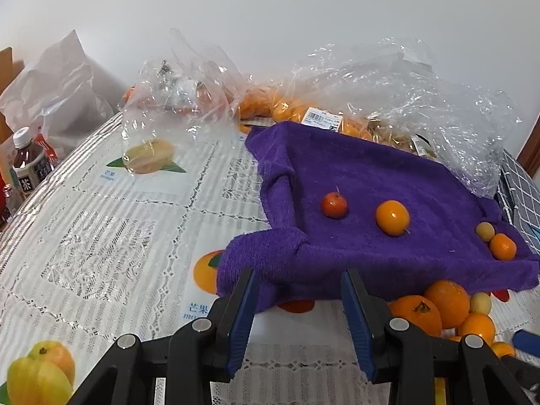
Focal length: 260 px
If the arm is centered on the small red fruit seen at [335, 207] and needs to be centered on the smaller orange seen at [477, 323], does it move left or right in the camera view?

right

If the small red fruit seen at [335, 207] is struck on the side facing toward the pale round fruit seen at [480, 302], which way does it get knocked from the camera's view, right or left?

left

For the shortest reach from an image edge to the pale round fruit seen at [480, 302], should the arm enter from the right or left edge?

right

